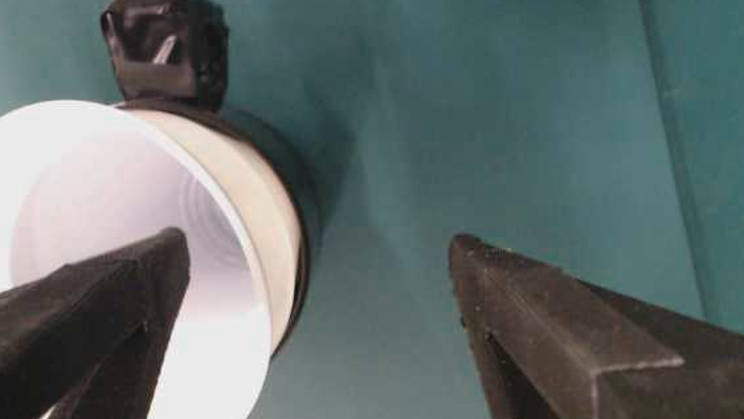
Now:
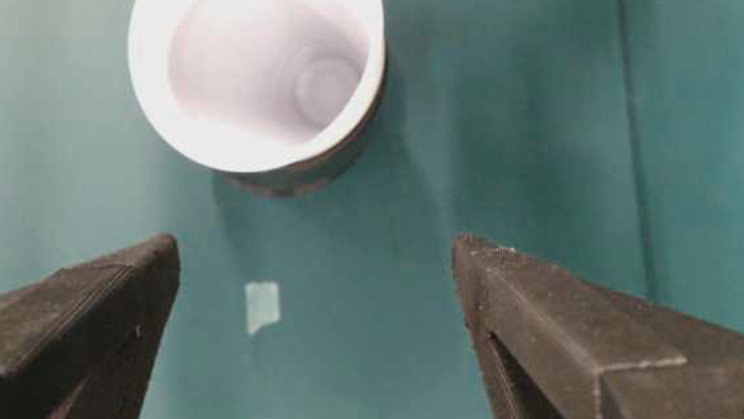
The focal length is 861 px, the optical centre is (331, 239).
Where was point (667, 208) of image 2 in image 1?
[729, 233]
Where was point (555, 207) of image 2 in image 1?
[579, 261]
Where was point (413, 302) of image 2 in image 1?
[420, 412]
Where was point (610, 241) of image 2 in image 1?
[657, 290]
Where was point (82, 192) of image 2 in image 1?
hidden
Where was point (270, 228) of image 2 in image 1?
hidden
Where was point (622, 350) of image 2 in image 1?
on the gripper
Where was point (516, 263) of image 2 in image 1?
on the gripper
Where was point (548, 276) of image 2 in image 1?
on the gripper
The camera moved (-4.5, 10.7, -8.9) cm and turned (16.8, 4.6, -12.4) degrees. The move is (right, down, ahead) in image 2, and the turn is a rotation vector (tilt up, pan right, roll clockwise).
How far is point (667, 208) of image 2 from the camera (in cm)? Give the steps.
Match in image 1: (729, 233)
Lens distortion: small
With the camera's turn undone = (729, 233) rotated by (-16.8, -4.6, 12.4) degrees = (632, 569)
Disparity in y = 569 - 208 = 361 px
Pixels from centre = 569 - 239 = 330 px
Depth = (focal length × move down - pixels from centre × move ahead) / disparity = (861 × 10.7 - 330 × (-8.9)) / 361 = (9212.7 - (-2937)) / 361 = 12149.7 / 361 = 33.7 cm
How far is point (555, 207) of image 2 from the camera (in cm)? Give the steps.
Match in image 1: (579, 261)
Lens distortion: small
With the camera's turn undone = (579, 261) rotated by (-16.8, -4.6, 12.4) degrees = (479, 567)
Disparity in y = 567 - 207 = 360 px
Pixels from centre = 567 - 239 = 328 px
Depth = (focal length × move down - pixels from centre × move ahead) / disparity = (861 × 10.7 - 328 × (-8.9)) / 360 = (9212.7 - (-2919.2)) / 360 = 12131.9 / 360 = 33.7 cm
